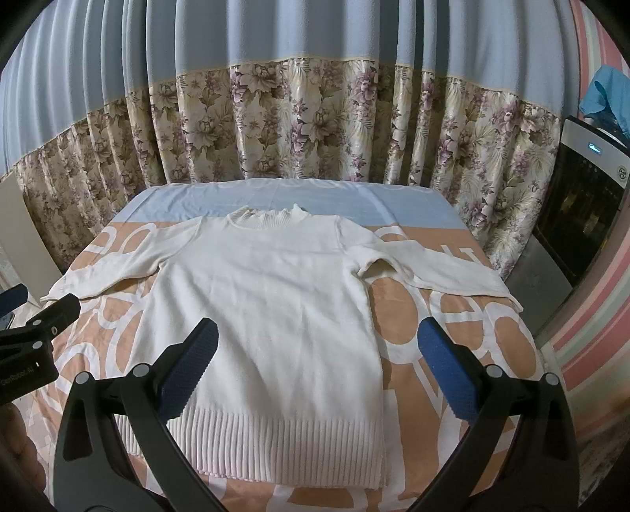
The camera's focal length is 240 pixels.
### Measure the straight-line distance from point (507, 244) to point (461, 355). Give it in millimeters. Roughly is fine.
1027 mm.

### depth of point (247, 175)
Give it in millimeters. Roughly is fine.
917 mm.

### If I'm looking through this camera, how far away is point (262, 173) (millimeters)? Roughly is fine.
950 mm.

